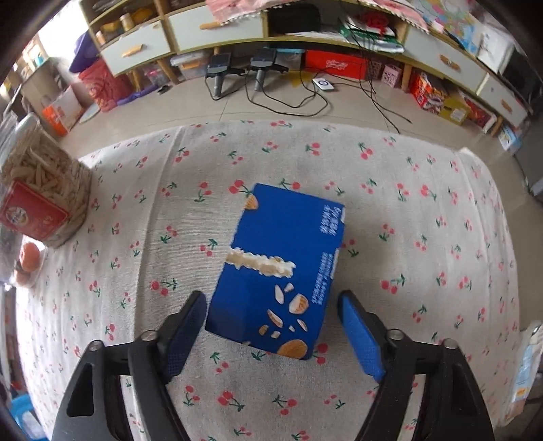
<question>quick q: the surface at x=206, y=207 under 9 centimeters from the cam? Answer yes or no.</question>
<answer>no</answer>
<question>Between the surface at x=416, y=278 and the surface at x=235, y=91, how far is it? (in centimetres)</question>
<answer>around 84.9 centimeters</answer>
<question>is the surface at x=101, y=305 more distant from the lens than the surface at x=419, y=350
Answer yes or no.</question>
<answer>yes</answer>
<question>I want to know how far the surface at x=132, y=246 is from the surface at x=419, y=350. (in centimetres)</question>
<answer>around 18.3 centimeters</answer>
<question>So how far away from us is the surface at x=235, y=91 in this picture? (in centimetres)</question>
<answer>around 66.1 centimeters</answer>
<question>Please tell me the depth of the surface at x=132, y=246 as seen from the camera. (in centimetres)</question>
<answer>around 13.1 centimeters</answer>
<question>what is distance between the surface at x=206, y=207 and the surface at x=101, y=305
(in centimetres)</question>
<answer>around 11.8 centimeters</answer>
<question>At what distance from the camera does the surface at x=217, y=358 appear? (in centimetres)</question>
<answer>around 11.1 centimeters</answer>
